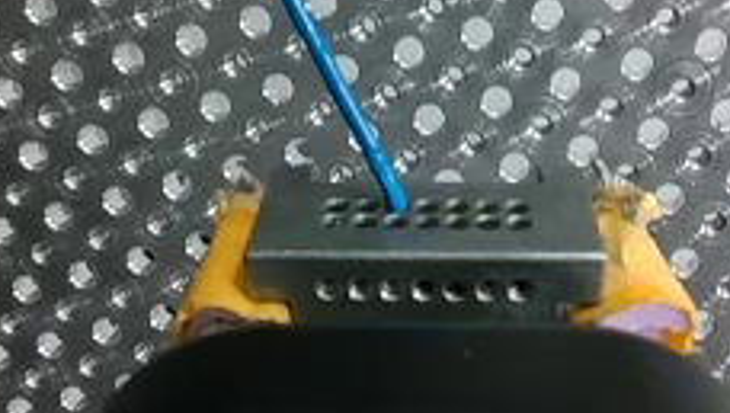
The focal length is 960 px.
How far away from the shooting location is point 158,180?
322 mm

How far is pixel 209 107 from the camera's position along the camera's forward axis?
31.2cm

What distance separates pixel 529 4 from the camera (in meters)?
0.28

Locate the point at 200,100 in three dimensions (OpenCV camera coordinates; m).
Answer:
(-0.053, -0.034, 0.312)

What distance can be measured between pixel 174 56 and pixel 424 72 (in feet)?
0.26

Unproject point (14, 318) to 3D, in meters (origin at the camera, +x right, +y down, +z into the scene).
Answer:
(-0.123, 0.039, 0.351)

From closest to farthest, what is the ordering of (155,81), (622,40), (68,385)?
1. (622,40)
2. (155,81)
3. (68,385)

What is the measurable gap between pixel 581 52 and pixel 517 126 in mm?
30

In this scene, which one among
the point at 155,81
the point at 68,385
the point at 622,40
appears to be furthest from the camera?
the point at 68,385

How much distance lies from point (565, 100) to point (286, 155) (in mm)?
90

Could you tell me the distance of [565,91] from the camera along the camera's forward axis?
0.949ft

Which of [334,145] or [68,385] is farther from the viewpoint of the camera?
[68,385]

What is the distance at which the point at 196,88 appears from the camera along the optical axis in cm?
31.1

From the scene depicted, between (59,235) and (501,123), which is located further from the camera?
(59,235)

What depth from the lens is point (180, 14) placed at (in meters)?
0.30

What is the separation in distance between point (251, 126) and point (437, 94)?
61 millimetres

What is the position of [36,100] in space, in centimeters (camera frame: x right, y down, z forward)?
(-10.7, -3.5, 32.2)

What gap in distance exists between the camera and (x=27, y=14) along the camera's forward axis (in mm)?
315

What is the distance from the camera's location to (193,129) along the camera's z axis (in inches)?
12.40

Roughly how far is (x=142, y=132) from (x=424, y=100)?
0.09 meters

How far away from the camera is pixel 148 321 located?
1.110 feet

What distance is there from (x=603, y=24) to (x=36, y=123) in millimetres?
185
